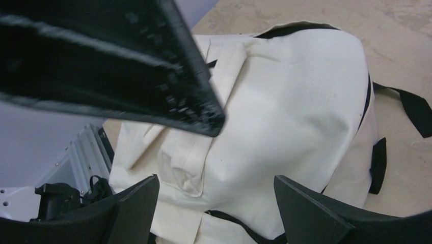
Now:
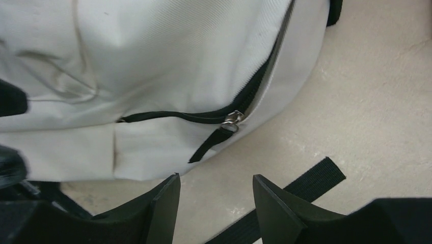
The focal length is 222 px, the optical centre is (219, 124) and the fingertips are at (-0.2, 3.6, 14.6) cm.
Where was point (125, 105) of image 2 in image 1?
[213, 205]
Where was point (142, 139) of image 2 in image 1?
[217, 231]
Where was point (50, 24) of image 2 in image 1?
[193, 158]
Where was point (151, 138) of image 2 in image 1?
[222, 233]
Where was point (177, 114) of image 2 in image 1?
[243, 224]
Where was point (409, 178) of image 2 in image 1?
out of view
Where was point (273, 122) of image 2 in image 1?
out of view
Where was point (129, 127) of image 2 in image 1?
[211, 219]
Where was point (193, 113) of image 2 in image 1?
[252, 231]
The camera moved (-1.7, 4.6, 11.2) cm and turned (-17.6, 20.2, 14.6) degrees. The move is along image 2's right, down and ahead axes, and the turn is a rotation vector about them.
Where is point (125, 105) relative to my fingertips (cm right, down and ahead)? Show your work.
Match in image 1: (213, 205)
Lens distortion: small
With the camera's turn undone = (213, 205) rotated by (17.6, -20.2, -14.6) degrees = (146, 145)
Shift in y = 145 - 105 = 40 px
Pixels from centre = 145 - 124 = 21 px
Depth = (focal length · move down - pixels from centre · move ahead) / shift = (222 · 4.6 - 21 · 11.2) / 40 = (1021.2 - 235.2) / 40 = 786 / 40 = 19.6 cm
Right of the camera = (x - centre x) · depth / focal length = (125 - 219) · 19.6 / 222 = -8.3 cm
Down from the camera = (y - centre y) · depth / focal length = (105 - 124) · 19.6 / 222 = -1.7 cm
Offset = (right, down, depth) - fingertips = (-8.3, -1.7, 19.6) - (-0.2, 3.6, 14.6) = (-8.1, -5.3, 5.0) cm
Between the fingers? no
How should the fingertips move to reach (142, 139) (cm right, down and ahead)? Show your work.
Match in image 1: (217, 231)
Lens distortion: small
With the camera's turn undone = (217, 231) rotated by (17.6, -20.2, -14.6) degrees = (158, 166)
Shift in y = 166 - 139 = 27 px
Pixels from centre = 166 - 124 = 42 px
Depth = (focal length · move down - pixels from centre · move ahead) / shift = (222 · 4.6 - 42 · 11.2) / 27 = (1021.2 - 470.4) / 27 = 550.8 / 27 = 20.4 cm
Right of the camera = (x - centre x) · depth / focal length = (142 - 219) · 20.4 / 222 = -7.1 cm
Down from the camera = (y - centre y) · depth / focal length = (139 - 124) · 20.4 / 222 = 1.4 cm
Offset = (right, down, depth) - fingertips = (-7.1, 1.4, 20.4) - (-0.2, 3.6, 14.6) = (-6.9, -2.2, 5.8) cm
Between the fingers? no
